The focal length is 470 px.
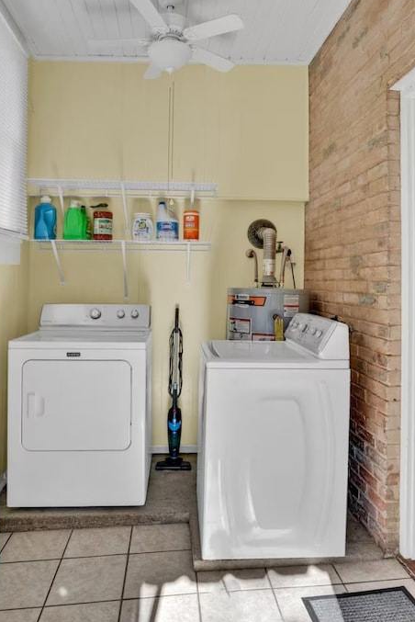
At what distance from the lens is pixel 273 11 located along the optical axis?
2.58 meters

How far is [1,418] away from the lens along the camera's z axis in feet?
9.02

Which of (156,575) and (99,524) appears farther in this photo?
(99,524)

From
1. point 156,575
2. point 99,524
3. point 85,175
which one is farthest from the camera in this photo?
point 85,175

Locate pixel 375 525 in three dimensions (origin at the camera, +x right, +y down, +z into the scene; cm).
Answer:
(79, 100, 231)

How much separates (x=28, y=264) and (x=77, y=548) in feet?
5.97

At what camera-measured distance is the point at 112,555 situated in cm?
227

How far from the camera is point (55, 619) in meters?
1.86

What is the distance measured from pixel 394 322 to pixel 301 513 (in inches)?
37.0

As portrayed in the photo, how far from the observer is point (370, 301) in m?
2.30

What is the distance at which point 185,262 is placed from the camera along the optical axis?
331cm

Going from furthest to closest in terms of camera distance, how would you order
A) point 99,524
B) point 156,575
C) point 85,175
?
point 85,175 → point 99,524 → point 156,575

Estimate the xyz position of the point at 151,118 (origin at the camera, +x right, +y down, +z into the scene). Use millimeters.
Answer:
(-384, -1331, 3170)

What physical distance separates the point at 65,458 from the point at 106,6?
97.5 inches

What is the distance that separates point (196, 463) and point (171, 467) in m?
0.20

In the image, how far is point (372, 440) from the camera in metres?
2.31

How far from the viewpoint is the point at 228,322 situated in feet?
10.2

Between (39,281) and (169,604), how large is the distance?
2151mm

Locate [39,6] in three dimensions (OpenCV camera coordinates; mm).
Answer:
(-959, -1729, 2556)

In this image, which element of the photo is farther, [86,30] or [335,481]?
[86,30]

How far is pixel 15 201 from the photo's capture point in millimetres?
2920

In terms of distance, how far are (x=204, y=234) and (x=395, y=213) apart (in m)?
1.51
